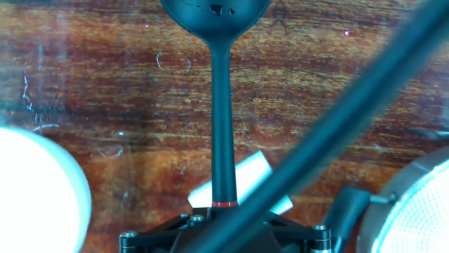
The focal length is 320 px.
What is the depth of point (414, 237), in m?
0.377
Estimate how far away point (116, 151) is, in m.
0.390
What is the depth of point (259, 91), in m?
0.378
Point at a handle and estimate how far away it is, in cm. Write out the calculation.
Pixel: (351, 201)
Edge pixels: (329, 210), (354, 223)
Apparent size = √((354 − 329)² + (223 − 210)²) = 28 px
Physical size ≈ 2.4 cm
Depth = focal length × physical size / apparent size = 320 × 2.4 / 28 = 27.4 cm
